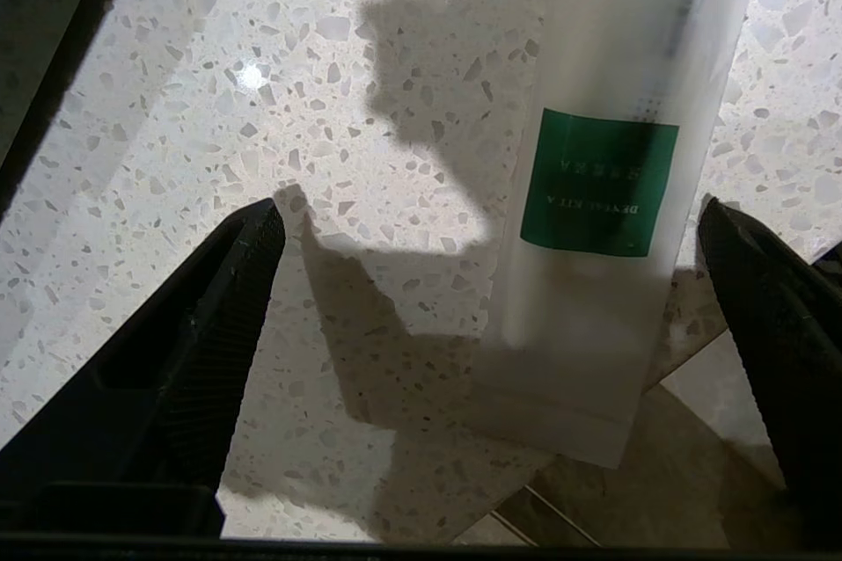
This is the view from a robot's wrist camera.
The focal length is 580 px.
the green label width (real) (meters) = 0.028
